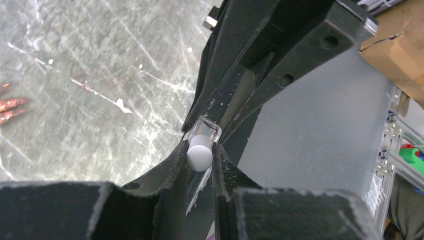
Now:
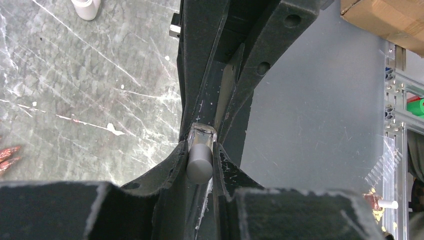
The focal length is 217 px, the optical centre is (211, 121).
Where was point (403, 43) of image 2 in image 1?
[409, 91]
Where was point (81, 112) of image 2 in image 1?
[95, 81]
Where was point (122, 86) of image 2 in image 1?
[140, 66]
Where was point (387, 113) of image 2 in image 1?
[381, 153]
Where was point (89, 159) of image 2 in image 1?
[92, 129]
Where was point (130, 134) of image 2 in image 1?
[137, 114]
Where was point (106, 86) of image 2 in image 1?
[125, 62]
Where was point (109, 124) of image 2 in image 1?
[119, 100]
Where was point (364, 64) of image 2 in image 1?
[370, 102]
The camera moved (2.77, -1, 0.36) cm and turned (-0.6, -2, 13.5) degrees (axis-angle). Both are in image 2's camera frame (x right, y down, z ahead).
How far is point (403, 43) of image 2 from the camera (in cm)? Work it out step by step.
In image 1: (409, 91)
Lens distortion: small
With the camera's turn undone = (409, 91) rotated by (0.6, 2, -13.5) degrees = (410, 40)
Shift in x = 410 - 403 = 7 px, too small to triangulate
Estimated depth ≈ 64.2 cm
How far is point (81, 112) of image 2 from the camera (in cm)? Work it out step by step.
In image 1: (95, 81)
Lens distortion: small
With the camera's turn undone = (95, 81) rotated by (0.6, 2, -13.5) degrees = (98, 106)
Shift in x = 98 - 81 = 17 px
Pixels from centre = 98 - 211 = -113 px
Depth = (focal length * move right - pixels from centre * move ahead) / shift = (217 * 2.77 - (-113) * 0.36) / 17 = (601.09 - (-40.68)) / 17 = 641.77 / 17 = 37.8 cm
